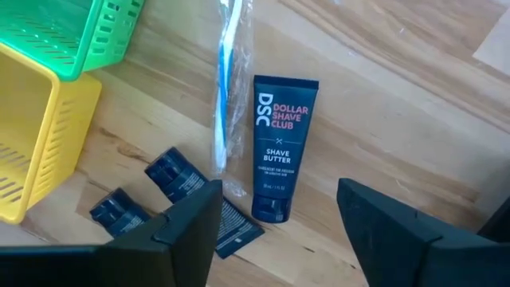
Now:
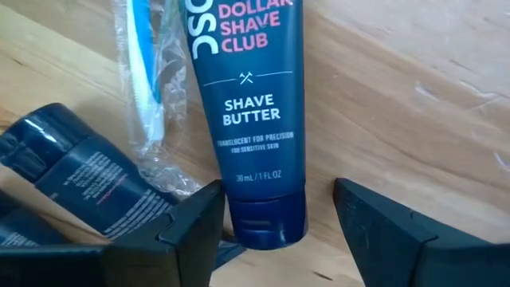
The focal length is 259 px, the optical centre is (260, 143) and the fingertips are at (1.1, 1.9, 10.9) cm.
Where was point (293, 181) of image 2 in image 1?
[288, 192]
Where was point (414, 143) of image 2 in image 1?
[356, 173]
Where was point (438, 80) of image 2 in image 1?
[365, 143]
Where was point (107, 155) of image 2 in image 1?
[197, 174]
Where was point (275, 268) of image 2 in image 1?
[282, 244]
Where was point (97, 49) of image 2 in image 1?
[193, 118]
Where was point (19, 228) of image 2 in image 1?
[136, 214]
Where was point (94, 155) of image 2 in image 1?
[192, 174]
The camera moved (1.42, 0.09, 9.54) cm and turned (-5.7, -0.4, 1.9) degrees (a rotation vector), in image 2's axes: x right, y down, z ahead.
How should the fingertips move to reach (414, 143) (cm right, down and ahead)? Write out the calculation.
In image 1: (356, 173)
Lens distortion: small
With the camera's turn undone = (356, 173) rotated by (5.7, 0.4, -1.9) degrees = (358, 144)
Shift in x = 358 − 414 = -56 px
Pixels from centre = 358 − 260 = 98 px
Depth = (focal length × move right − pixels from centre × move ahead) / shift = (259 × 1.42 − 98 × 9.54) / (-56) = (367.78 − 934.92) / (-56) = -567.14 / (-56) = 10.1 cm
Right of the camera = (x − centre x) × depth / focal length = (414 − 260) × 10.1 / 259 = 6.0 cm
Down from the camera = (y − centre y) × depth / focal length = (143 − 143) × 10.1 / 259 = 0.0 cm
From the fingertips = (right, down, depth) − fingertips = (6.0, 0.0, 10.1) − (1.1, 1.9, 10.9) = (4.9, -1.9, -0.8) cm
Between the fingers? no
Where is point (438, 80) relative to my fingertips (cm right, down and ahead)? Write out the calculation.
In image 1: (365, 143)
Lens distortion: small
With the camera's turn undone = (365, 143) rotated by (5.7, 0.4, -1.9) degrees = (367, 114)
Shift in x = 367 − 438 = -71 px
Pixels from centre = 367 − 260 = 107 px
Depth = (focal length × move right − pixels from centre × move ahead) / shift = (259 × 1.42 − 107 × 9.54) / (-71) = (367.78 − 1020.78) / (-71) = -653 / (-71) = 9.2 cm
Right of the camera = (x − centre x) × depth / focal length = (438 − 260) × 9.2 / 259 = 6.3 cm
Down from the camera = (y − centre y) × depth / focal length = (80 − 143) × 9.2 / 259 = -2.2 cm
From the fingertips = (right, down, depth) − fingertips = (6.3, -2.2, 9.2) − (1.1, 1.9, 10.9) = (5.2, -4.1, -1.7) cm
Between the fingers? no
